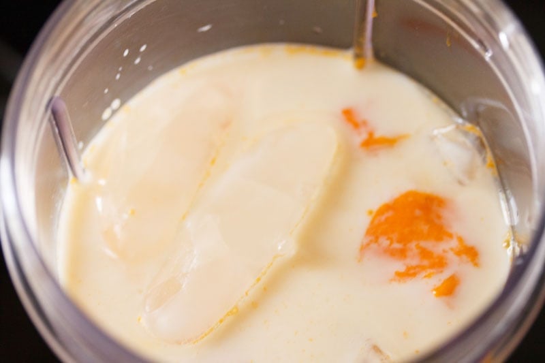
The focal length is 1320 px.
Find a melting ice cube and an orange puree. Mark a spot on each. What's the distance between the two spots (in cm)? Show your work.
Melting ice cube: pixel (239, 231), depth ≈ 24.5 cm
Orange puree: pixel (418, 239), depth ≈ 24.4 cm
Difference in the image plane ≈ 3.3 cm
Depth difference = 24.5 − 24.4 = 0.1 cm
Straight-line distance = √(difference in the image plane² + depth difference²) = √(3.3² + 0.1²) = 3.3 cm
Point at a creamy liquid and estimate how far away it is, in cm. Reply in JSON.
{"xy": [283, 215], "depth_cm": 24.7}
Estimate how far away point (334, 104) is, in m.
0.27
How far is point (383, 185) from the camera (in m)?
0.25
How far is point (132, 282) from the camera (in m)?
0.24
